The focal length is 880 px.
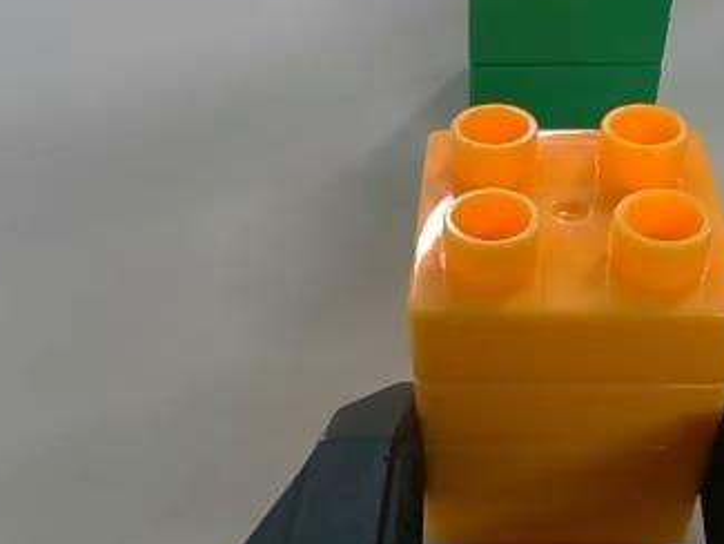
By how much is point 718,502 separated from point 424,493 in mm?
32

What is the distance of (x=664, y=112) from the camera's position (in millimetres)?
96

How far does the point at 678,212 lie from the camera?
83 mm

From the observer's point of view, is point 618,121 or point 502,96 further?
point 502,96

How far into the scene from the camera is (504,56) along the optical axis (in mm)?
147

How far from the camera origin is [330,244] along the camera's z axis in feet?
0.486

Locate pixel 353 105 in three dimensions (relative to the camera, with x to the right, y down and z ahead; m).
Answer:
(-0.001, -0.032, 0.177)

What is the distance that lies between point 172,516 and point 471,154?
0.184 feet

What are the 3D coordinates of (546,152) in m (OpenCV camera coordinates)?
(0.022, -0.014, 0.102)

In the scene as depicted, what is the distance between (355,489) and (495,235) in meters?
0.029

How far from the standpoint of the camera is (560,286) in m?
0.082

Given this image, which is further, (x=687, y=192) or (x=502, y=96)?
(x=502, y=96)

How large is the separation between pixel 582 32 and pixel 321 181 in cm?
5.2

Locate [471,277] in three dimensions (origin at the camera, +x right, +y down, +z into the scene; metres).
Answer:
(0.010, 0.001, 0.083)

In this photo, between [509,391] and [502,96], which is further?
[502,96]

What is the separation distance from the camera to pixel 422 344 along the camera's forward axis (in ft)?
0.280

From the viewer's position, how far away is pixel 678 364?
81mm

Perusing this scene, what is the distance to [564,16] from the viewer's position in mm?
141

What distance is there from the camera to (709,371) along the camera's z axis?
0.265 ft

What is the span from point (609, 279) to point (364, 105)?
10.2 cm
